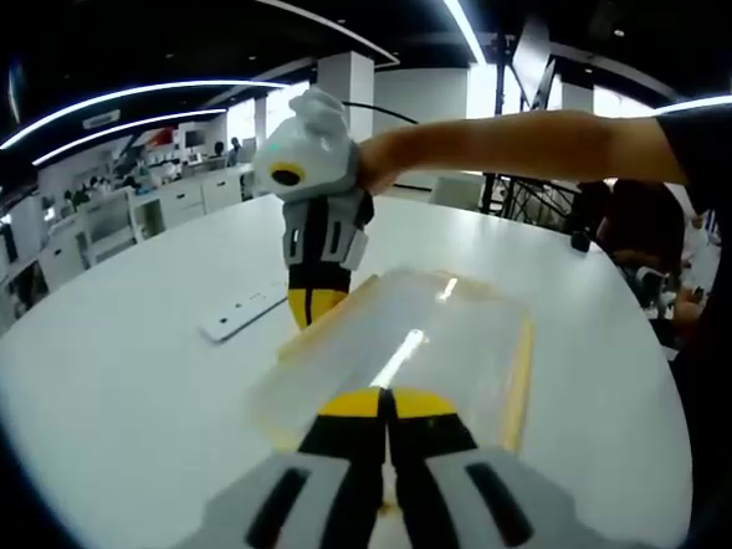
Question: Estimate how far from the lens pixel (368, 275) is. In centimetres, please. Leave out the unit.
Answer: 40.7

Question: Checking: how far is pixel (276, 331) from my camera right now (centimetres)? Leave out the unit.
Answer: 29.0

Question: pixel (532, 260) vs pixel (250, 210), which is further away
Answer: pixel (250, 210)

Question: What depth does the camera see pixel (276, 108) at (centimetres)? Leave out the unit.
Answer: 518.2

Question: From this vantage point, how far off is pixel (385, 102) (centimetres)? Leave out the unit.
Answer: 442.9

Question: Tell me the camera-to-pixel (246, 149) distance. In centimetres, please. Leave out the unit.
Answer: 395.0

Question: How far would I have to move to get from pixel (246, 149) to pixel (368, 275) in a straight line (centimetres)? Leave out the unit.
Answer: 470.0

